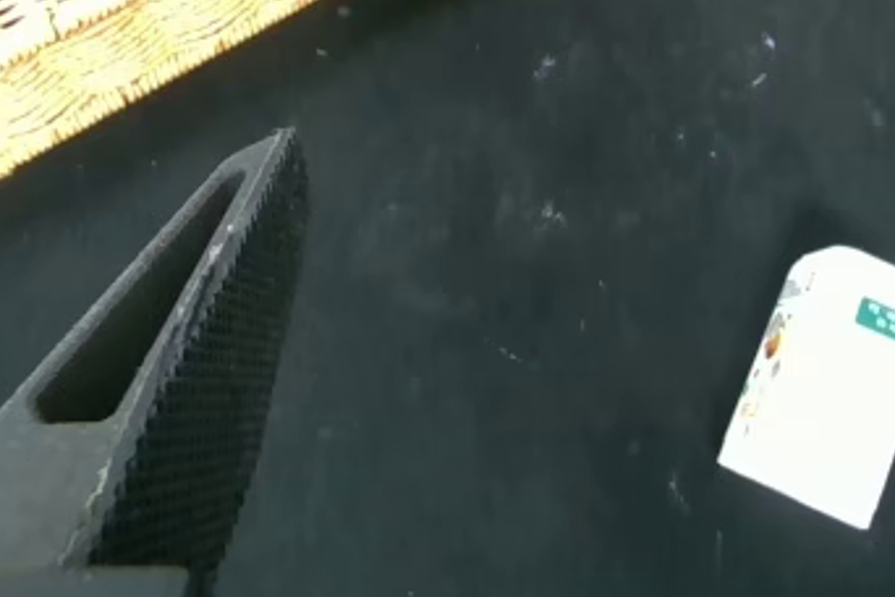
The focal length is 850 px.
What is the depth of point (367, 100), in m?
0.31
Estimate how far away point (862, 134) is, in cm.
31.8
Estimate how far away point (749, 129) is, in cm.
31.5
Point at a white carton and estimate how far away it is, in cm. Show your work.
Location: (815, 430)
Edge pixels: (791, 497), (879, 262)
Span in pixels = √((879 - 791)² + (497 - 262)²) = 251 px
Physical span ≈ 7.8 cm
Distance = focal length × physical span / span in pixels = 850 × 7.8 / 251 = 26.4 cm
